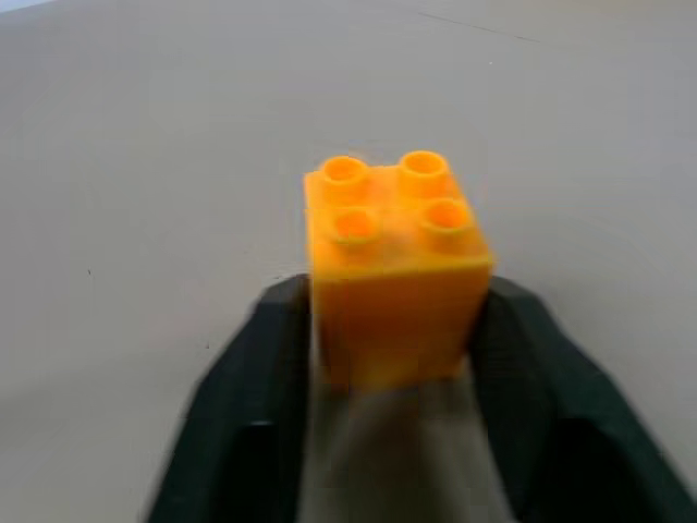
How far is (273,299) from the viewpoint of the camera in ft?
0.261

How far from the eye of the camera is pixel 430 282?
0.075 metres

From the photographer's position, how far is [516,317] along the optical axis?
72mm

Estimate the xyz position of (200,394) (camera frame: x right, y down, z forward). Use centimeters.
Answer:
(-2.2, 2.0, 6.4)

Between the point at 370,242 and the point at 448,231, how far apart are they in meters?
0.013

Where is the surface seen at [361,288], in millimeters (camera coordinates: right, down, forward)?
(2, 5, 75)

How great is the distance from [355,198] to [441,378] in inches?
1.70

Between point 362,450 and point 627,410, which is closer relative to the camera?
point 627,410

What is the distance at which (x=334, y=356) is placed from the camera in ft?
0.301

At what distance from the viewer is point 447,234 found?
0.074 metres

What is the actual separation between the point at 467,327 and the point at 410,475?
0.031 m

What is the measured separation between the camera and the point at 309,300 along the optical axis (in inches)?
3.65

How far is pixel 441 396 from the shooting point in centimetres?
9.1

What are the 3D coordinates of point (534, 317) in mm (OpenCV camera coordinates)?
(31, 9, 71)

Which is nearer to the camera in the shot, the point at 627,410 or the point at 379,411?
the point at 627,410

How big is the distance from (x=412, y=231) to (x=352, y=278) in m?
0.015

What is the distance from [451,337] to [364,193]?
0.112 feet

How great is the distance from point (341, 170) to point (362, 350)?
0.125 ft

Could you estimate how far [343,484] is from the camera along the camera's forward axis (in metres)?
0.081

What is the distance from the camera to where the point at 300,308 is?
0.080 meters
